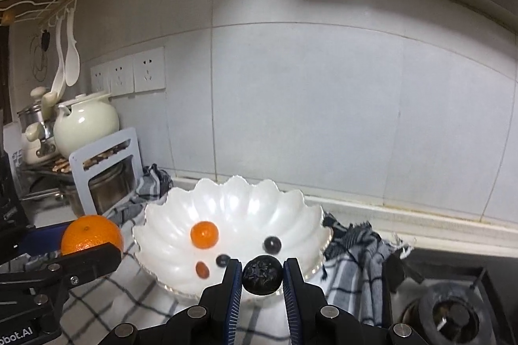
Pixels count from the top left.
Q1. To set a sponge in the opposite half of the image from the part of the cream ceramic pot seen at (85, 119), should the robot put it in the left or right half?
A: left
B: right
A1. B

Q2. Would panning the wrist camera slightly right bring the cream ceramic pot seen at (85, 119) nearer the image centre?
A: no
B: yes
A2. A

